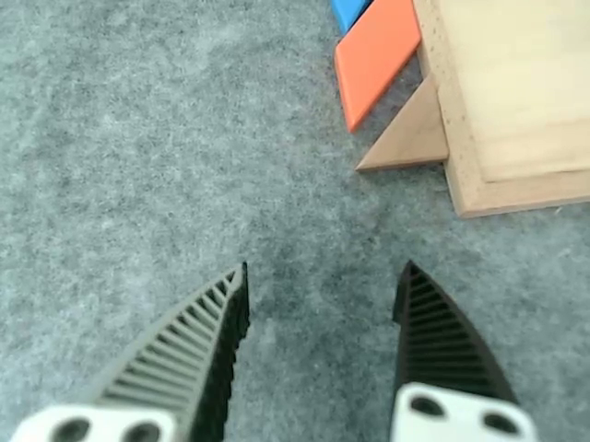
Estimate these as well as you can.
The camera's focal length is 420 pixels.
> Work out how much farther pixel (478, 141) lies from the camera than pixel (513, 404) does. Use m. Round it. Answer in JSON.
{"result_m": 0.06}
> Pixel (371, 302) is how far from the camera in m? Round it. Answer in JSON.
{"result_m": 0.13}
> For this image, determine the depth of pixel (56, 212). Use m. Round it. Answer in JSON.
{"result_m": 0.14}
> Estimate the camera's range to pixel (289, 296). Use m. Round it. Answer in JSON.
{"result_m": 0.13}
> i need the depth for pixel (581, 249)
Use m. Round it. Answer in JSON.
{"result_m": 0.14}
